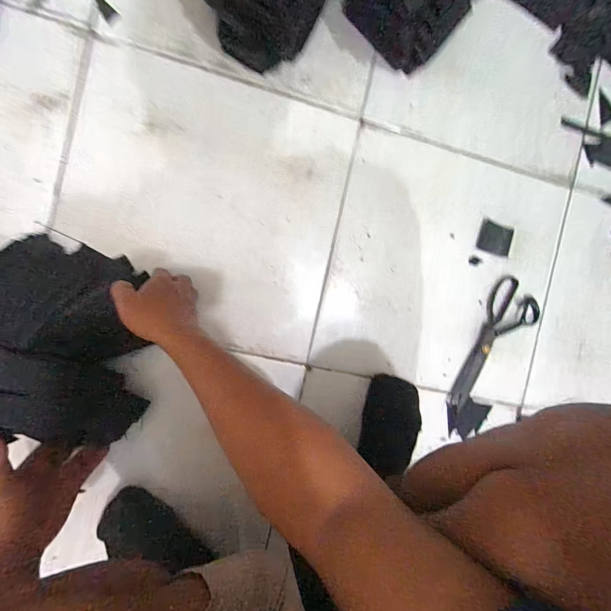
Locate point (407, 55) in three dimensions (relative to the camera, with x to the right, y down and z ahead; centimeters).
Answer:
(15.3, -37.2, 45.9)

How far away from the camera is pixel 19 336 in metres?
0.360

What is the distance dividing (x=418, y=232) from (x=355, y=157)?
155 mm

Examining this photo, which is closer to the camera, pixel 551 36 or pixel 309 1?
pixel 309 1

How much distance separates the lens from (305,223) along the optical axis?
47.9 centimetres

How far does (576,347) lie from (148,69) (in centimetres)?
82.6

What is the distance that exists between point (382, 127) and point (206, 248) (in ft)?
1.093

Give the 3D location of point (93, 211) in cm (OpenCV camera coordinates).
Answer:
(-29.9, -13.3, 44.4)

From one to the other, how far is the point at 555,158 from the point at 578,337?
31.7 centimetres

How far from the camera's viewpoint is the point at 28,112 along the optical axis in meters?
0.424

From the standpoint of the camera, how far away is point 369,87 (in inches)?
18.97

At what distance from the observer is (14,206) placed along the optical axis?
428mm

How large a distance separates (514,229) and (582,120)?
0.225m

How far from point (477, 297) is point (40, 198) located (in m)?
0.675

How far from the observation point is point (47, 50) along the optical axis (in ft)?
1.384

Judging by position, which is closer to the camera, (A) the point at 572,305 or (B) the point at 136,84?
(B) the point at 136,84

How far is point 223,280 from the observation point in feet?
1.523

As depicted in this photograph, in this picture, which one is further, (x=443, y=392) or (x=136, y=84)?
(x=443, y=392)

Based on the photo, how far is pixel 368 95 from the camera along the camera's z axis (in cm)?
48.4

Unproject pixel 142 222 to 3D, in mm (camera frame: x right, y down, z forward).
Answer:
(-234, -119, 451)

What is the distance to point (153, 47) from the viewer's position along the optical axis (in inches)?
17.25
